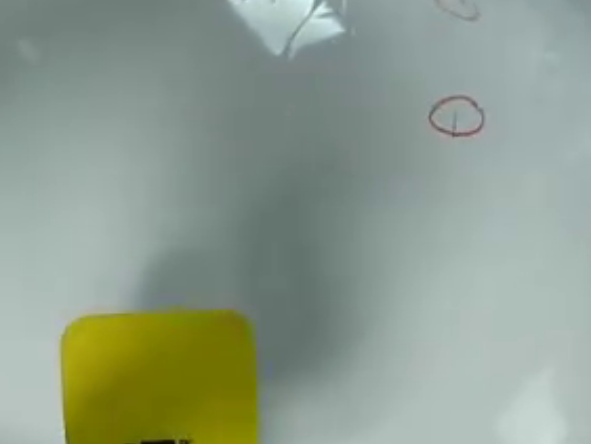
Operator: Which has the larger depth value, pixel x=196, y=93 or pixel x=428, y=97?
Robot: Pixel x=428, y=97, I'd say.
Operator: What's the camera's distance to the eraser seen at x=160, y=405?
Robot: Looks like 0.089 m.
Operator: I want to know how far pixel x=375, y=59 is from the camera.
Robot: Roughly 0.250 m from the viewpoint.
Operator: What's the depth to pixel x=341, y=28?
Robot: It's about 0.250 m away.
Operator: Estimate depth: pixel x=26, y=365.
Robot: I'd estimate 0.153 m.
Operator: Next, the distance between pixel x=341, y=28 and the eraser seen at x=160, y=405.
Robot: Somewhere around 0.233 m.
